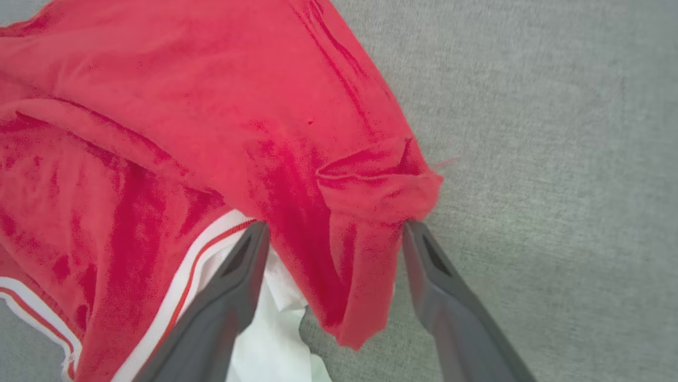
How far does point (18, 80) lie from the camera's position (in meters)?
0.21

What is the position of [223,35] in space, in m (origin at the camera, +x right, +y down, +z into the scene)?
(-0.072, -0.096, 0.196)

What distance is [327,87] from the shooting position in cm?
17.8

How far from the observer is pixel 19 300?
184 millimetres

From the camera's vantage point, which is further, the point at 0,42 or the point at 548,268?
the point at 0,42

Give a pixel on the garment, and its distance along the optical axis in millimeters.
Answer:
(168, 100), 185 millimeters

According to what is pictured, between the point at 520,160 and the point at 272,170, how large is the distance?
0.12 meters

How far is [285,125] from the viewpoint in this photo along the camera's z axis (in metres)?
0.17

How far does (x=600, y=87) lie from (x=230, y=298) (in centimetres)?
19.8

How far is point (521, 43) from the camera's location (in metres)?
0.18

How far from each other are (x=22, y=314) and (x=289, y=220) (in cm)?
17.2

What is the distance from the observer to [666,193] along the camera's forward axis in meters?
0.15

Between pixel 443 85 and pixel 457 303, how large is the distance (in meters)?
0.13

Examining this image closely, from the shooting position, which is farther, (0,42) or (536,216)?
(0,42)

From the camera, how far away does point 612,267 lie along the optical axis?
150mm

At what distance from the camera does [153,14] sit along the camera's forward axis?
0.21 metres

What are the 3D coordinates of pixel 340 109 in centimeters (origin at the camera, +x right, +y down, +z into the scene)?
(0.1, -4.4, 17.4)
